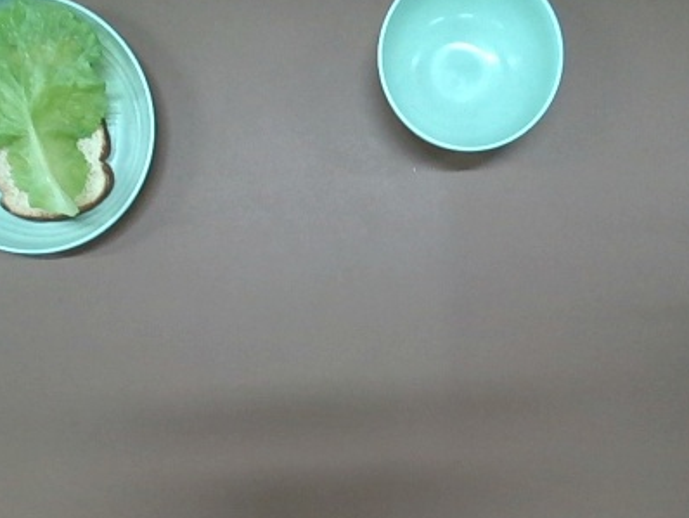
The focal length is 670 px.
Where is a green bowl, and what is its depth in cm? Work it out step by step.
Position in the image: (470, 37)
Edge pixels: (378, 56), (561, 56)
Size in the image = 561 - 378 = 183 px
Physical size ≈ 13.7 cm
Distance from the camera = focal length * physical size / size in the image = 670 * 13.7 / 183 = 50.2 cm
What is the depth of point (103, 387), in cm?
56.7
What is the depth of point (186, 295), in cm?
55.8
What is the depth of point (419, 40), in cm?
52.2
